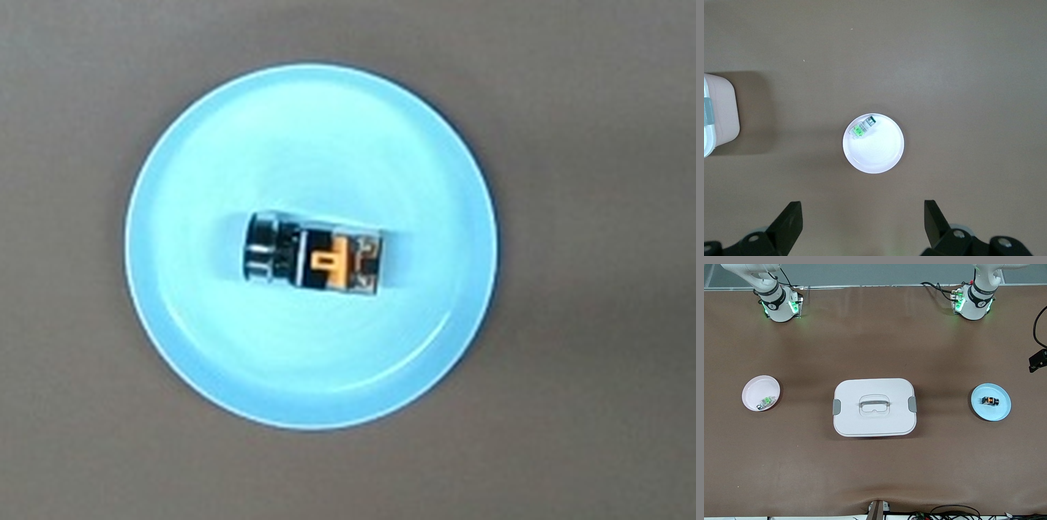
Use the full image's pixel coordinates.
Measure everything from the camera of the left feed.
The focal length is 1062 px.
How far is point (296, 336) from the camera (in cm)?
55.2
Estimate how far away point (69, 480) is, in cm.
57.4
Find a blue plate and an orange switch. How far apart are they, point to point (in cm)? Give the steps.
Blue plate: pixel (236, 336), depth ≈ 55.4 cm
Orange switch: pixel (318, 257), depth ≈ 51.1 cm
Difference in the image plane ≈ 6.0 cm
Depth difference = 55.4 - 51.1 = 4.3 cm
Total distance = √(difference in the image plane² + depth difference²) = √(6.0² + 4.3²) = 7.4 cm
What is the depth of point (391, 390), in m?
0.543
